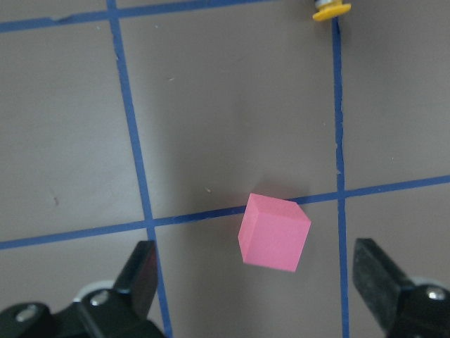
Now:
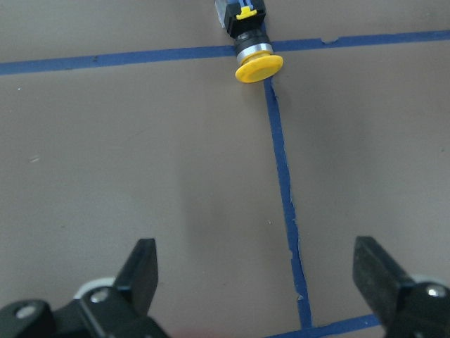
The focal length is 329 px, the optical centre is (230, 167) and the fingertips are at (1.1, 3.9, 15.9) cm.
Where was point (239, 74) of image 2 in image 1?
[316, 17]
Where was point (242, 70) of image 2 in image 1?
[318, 15]
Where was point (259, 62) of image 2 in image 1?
[333, 11]
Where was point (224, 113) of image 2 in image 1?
[300, 45]
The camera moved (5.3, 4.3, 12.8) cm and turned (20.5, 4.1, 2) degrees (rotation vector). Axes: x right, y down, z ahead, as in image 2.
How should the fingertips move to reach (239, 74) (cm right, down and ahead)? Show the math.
In image 1: (316, 17)
Lens distortion: small
Corrected for the turn = (316, 17) rotated by (-20.5, -4.1, -2) degrees = (282, 143)
Parallax in y = 143 - 74 = 69 px
Pixels from centre = 143 - 167 = -24 px
Depth = (focal length * move down - pixels from centre * move ahead) / parallax = (329 * 4.3 - (-24) * 12.8) / 69 = (1414.7 - (-307.2)) / 69 = 1721.9 / 69 = 25.0 cm
Right of the camera = (x - centre x) * depth / focal length = (239 - 230) * 25.0 / 329 = 0.7 cm
Down from the camera = (y - centre y) * depth / focal length = (74 - 167) * 25.0 / 329 = -7.1 cm
From the fingertips = (right, down, depth) - fingertips = (0.7, -7.1, 25.0) - (1.1, 3.9, 15.9) = (-0.4, -11.0, 9.1) cm
Between the fingers? no
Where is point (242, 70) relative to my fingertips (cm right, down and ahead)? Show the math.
In image 1: (318, 15)
Lens distortion: small
Corrected for the turn = (318, 15) rotated by (-20.5, -4.1, -2) degrees = (283, 141)
Parallax in y = 141 - 70 = 71 px
Pixels from centre = 141 - 167 = -26 px
Depth = (focal length * move down - pixels from centre * move ahead) / parallax = (329 * 4.3 - (-26) * 12.8) / 71 = (1414.7 - (-332.8)) / 71 = 1747.5 / 71 = 24.6 cm
Right of the camera = (x - centre x) * depth / focal length = (242 - 230) * 24.6 / 329 = 0.9 cm
Down from the camera = (y - centre y) * depth / focal length = (70 - 167) * 24.6 / 329 = -7.3 cm
From the fingertips = (right, down, depth) - fingertips = (0.9, -7.3, 24.6) - (1.1, 3.9, 15.9) = (-0.2, -11.2, 8.7) cm
Between the fingers? no
